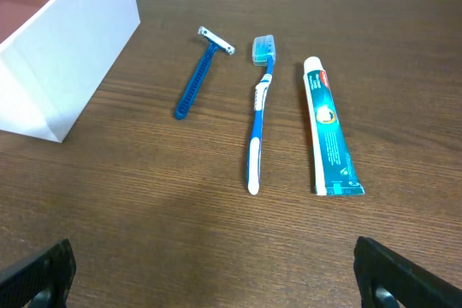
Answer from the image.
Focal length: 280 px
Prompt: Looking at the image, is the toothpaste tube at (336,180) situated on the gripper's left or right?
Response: Right.

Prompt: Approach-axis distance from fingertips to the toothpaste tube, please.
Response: 11.2 cm.

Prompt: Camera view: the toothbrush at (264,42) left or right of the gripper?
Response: Right.

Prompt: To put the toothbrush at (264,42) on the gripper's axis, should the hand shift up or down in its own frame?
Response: Up.

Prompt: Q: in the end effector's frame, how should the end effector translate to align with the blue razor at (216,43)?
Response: 0.8 cm right / 5.5 cm up.

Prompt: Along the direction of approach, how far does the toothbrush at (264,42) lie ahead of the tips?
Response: 25.2 cm.

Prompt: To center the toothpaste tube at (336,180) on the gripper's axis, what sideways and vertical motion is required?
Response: 9.7 cm right / 3.5 cm down.

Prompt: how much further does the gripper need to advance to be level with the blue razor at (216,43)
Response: 24.8 cm.

